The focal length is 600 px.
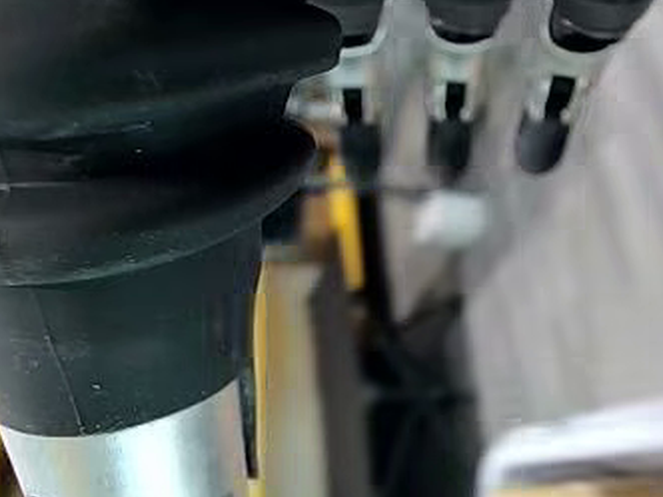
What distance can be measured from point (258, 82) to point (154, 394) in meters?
0.03

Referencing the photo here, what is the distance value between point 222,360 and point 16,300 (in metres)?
0.02

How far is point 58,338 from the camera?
0.06 m

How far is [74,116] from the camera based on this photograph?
0.05 m

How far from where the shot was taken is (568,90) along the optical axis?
14.2 centimetres

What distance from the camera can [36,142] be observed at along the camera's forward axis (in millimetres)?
50

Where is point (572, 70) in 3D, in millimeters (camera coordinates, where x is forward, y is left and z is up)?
(134, -54, 40)

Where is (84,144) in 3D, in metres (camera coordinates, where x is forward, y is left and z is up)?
(0.052, 0.020, 0.008)

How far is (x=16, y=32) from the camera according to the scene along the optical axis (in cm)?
4.5

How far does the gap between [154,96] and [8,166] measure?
1.3cm

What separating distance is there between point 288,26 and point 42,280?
3.2cm

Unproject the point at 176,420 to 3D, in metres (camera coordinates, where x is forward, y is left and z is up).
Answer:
(0.066, 0.017, -0.019)

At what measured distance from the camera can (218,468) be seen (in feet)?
0.23

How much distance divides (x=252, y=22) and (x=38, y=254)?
2.7 cm

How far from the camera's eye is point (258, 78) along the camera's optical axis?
5.8cm

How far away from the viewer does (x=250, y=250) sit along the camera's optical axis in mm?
68

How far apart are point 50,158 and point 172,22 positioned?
15 millimetres

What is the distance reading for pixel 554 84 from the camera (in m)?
0.14
